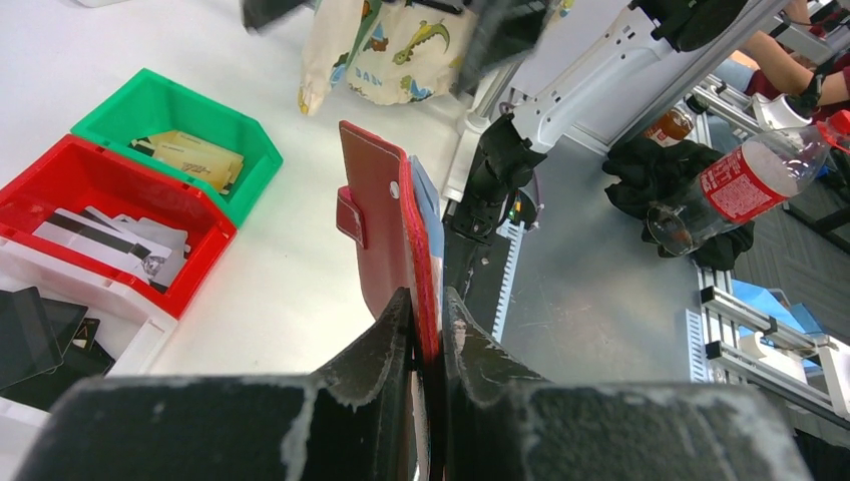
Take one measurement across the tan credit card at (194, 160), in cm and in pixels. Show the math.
Actual size ≈ 9.1 cm
Edges: (162, 143), (228, 178)
Apparent size = sqrt((228 - 162)^2 + (178 - 143)^2) = 75 px
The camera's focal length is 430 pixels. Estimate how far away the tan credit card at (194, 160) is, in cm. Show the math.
Distance from the camera = focal length * actual size / apparent size = 430 * 9.1 / 75 = 52.2 cm
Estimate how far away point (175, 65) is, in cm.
61.0
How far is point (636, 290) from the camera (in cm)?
74.3
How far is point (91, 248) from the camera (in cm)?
44.3
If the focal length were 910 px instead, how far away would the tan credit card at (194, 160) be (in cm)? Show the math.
Distance from the camera = focal length * actual size / apparent size = 910 * 9.1 / 75 = 110.4 cm
